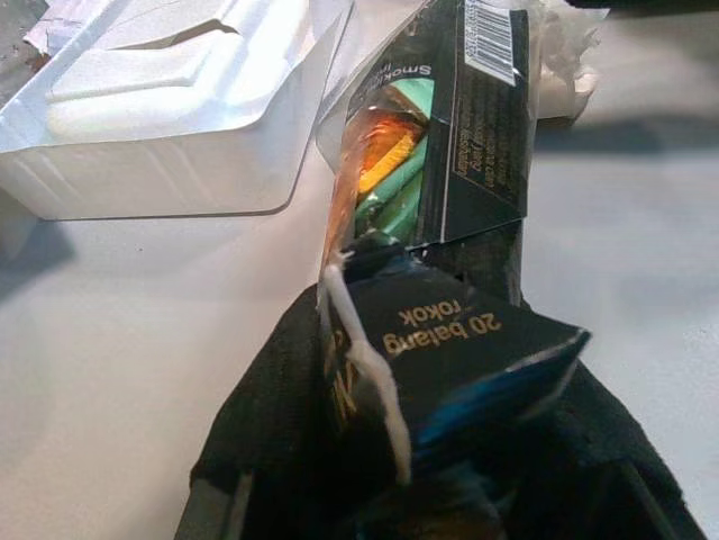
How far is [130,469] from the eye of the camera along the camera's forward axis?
9.8cm

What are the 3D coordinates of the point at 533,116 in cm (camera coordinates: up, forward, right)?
(3.2, 9.7, 3.6)

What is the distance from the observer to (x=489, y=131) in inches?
3.40

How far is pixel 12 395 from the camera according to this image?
0.377ft

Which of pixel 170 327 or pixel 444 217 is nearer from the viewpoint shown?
pixel 444 217

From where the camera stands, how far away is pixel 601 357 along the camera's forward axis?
9.3 cm

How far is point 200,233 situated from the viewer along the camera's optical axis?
13.7 centimetres

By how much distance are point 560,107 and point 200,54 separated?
10.6 cm

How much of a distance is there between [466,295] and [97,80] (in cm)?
13.6

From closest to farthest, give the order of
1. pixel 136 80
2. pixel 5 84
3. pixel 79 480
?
pixel 79 480 → pixel 136 80 → pixel 5 84

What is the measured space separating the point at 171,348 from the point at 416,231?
0.074 m

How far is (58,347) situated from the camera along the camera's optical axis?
121mm

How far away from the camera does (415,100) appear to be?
0.092m

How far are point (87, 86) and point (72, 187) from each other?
3.1 cm

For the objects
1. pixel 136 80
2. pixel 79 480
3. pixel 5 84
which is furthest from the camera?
pixel 5 84

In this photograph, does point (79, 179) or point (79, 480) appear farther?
point (79, 179)

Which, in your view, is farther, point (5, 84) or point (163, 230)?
point (5, 84)

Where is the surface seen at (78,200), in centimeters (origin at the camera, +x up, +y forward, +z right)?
(2.2, 14.5, -9.1)

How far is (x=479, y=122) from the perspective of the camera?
0.285ft

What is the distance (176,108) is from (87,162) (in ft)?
0.110

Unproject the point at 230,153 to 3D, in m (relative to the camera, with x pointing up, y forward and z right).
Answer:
(0.031, 0.122, -0.036)

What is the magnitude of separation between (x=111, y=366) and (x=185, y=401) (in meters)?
0.026

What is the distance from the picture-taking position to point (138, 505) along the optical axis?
94 millimetres
